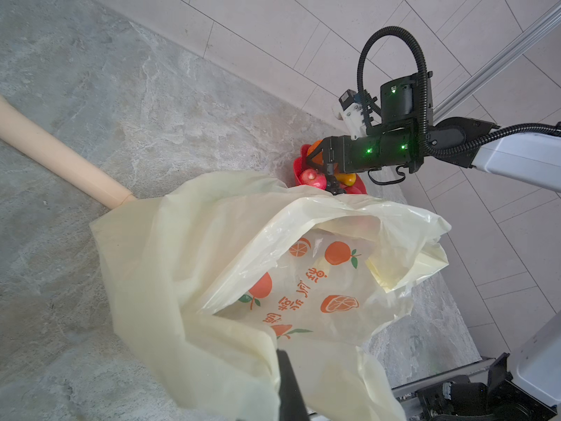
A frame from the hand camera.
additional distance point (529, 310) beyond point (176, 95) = 17.4 cm
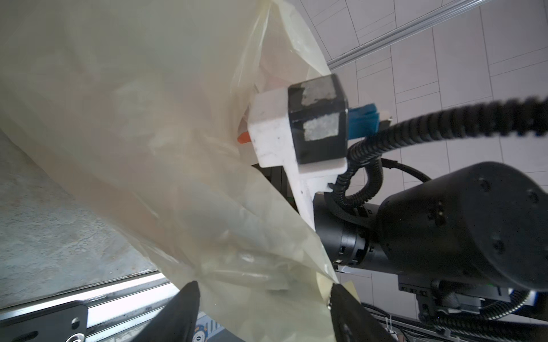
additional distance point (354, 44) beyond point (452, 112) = 75.9 cm
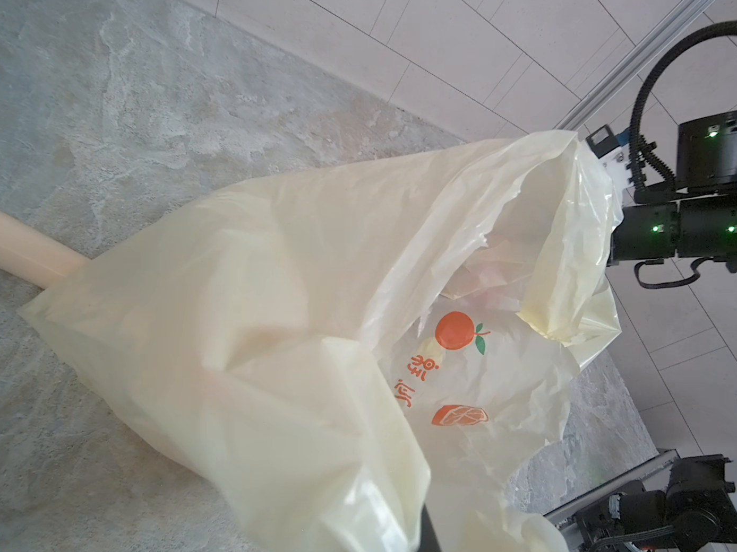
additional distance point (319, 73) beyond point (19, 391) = 35.9 cm
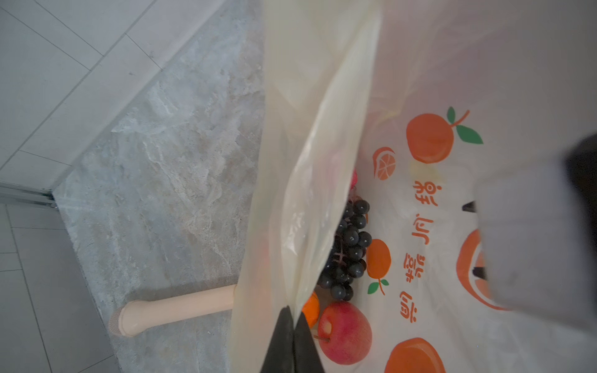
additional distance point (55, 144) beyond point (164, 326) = 10.4 cm
